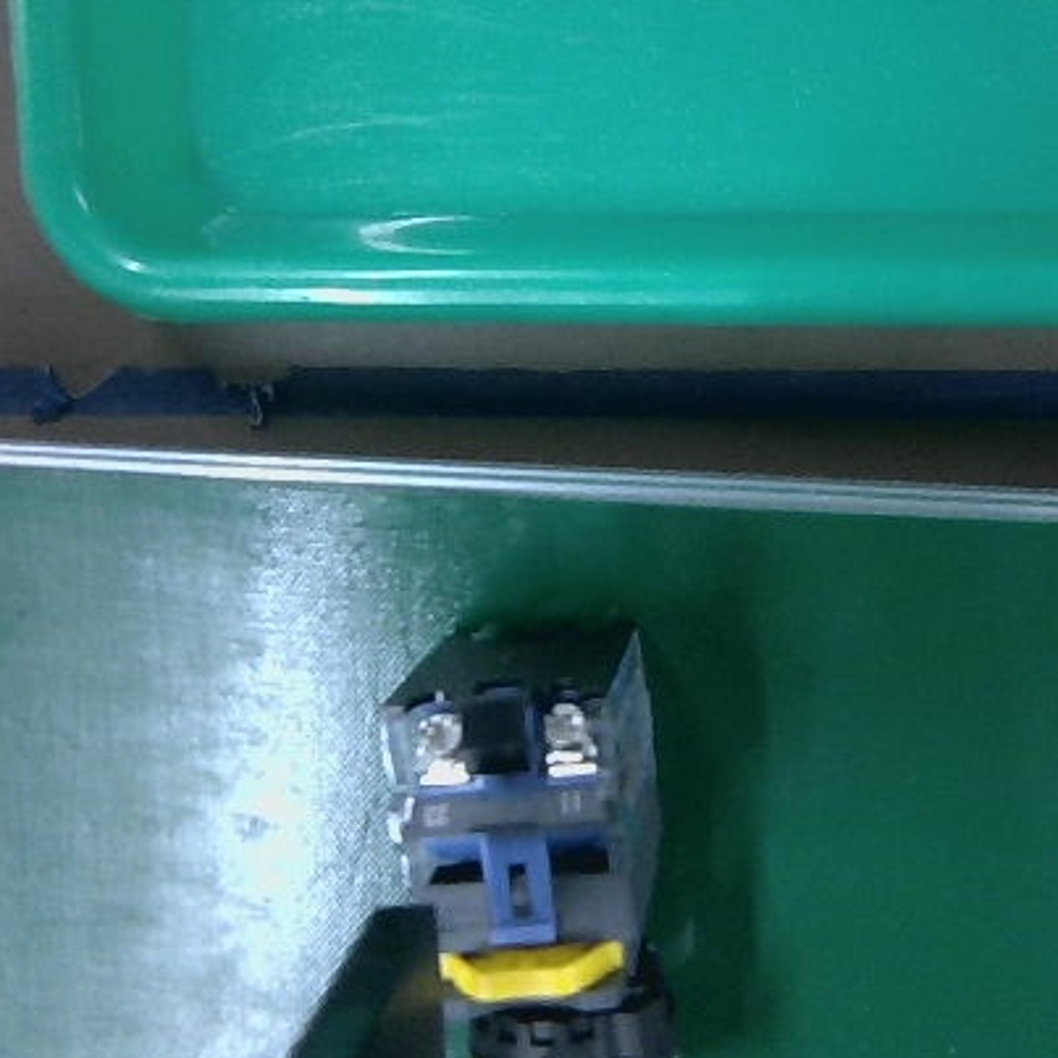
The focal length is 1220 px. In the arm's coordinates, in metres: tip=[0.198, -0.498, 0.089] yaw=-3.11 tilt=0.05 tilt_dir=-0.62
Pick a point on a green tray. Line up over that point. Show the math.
Green tray: pixel (739, 90)
Going straight down, the gripper lands at: (795, 850)
Gap right in the image ~ -0.008 m
Gap up in the image ~ 0.126 m
Image right, in the arm's axes = (cos(yaw), sin(yaw)) = (cos(-3.11), sin(-3.11)) = (-1.000, -0.032)
Image up, in the arm's axes = (-sin(yaw), cos(yaw)) = (0.032, -1.000)
Move = gap right * image right + gap up * image up = -0.008 * (-1.000, -0.032) + 0.126 * (0.032, -1.000) = (0.012, -0.126) m
New position = tip + move = (0.198, -0.498) + (0.012, -0.126) = (0.210, -0.624) m
Length of the move = sqrt(0.012**2 + (-0.126)**2) = 0.127 m
Lined up already (within 0.02 m)? 0.127 >= 0.02, so no
